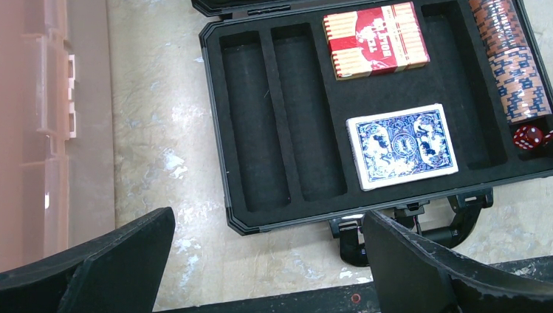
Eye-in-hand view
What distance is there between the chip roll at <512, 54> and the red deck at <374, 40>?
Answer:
13.1 centimetres.
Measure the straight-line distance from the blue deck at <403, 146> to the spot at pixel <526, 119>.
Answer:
12.1 centimetres.
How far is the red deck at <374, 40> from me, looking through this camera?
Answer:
30.5 centimetres.
